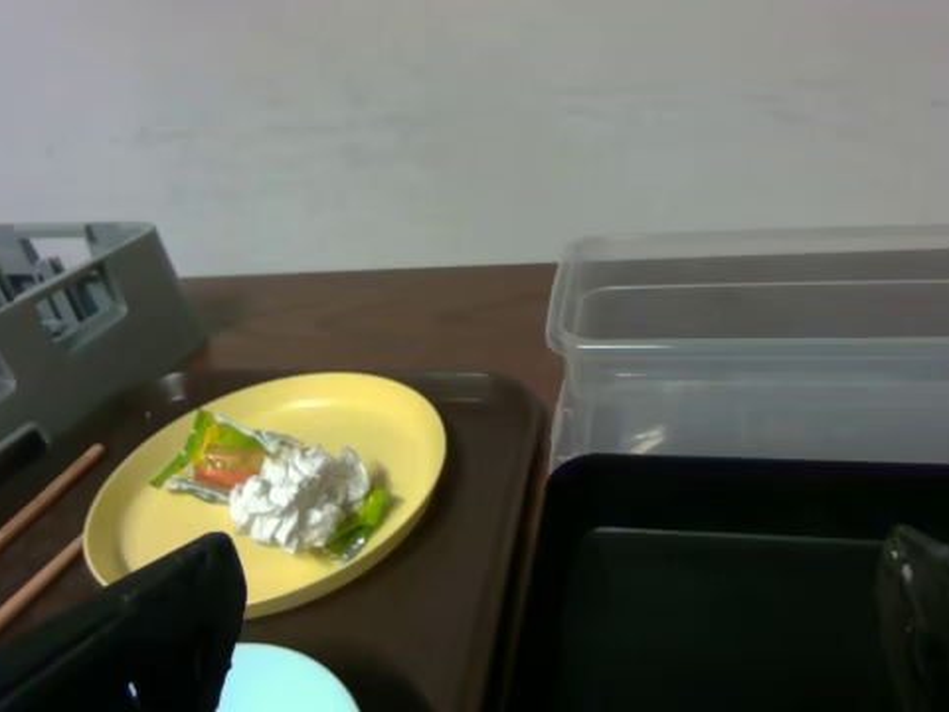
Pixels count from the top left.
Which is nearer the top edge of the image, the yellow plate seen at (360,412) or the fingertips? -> the yellow plate seen at (360,412)
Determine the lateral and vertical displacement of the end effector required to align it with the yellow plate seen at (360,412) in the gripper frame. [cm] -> 12.1cm left / 13.5cm down
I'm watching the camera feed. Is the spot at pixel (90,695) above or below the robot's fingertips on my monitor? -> below
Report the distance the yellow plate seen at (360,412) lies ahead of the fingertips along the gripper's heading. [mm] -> 287mm
